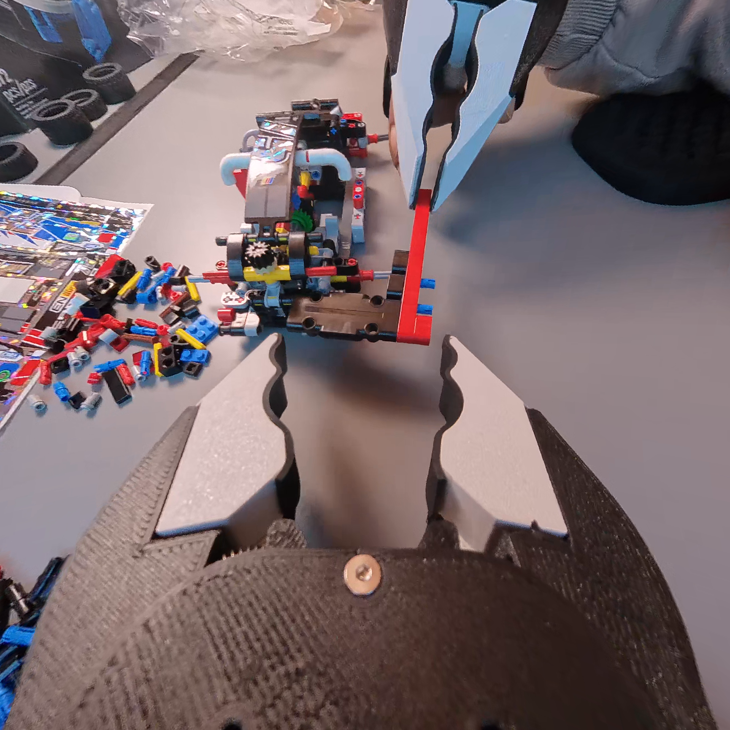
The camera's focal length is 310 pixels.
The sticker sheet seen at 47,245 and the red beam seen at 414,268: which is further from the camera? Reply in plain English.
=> Of the sticker sheet seen at 47,245 and the red beam seen at 414,268, the one with the larger depth is the sticker sheet.
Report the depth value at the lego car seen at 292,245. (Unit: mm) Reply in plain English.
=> From the viewpoint of this photo, the lego car seen at 292,245 is 151 mm away.
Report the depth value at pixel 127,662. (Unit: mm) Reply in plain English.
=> The range from the camera to pixel 127,662 is 41 mm.
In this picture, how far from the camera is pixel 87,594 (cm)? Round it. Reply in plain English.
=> In this image, the depth of pixel 87,594 is roughly 5 cm.
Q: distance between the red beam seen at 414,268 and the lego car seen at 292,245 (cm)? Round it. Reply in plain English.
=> Measured point to point, the red beam seen at 414,268 and the lego car seen at 292,245 are 6 cm apart.
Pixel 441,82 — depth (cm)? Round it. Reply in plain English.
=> Looking through the camera, pixel 441,82 is about 20 cm away.
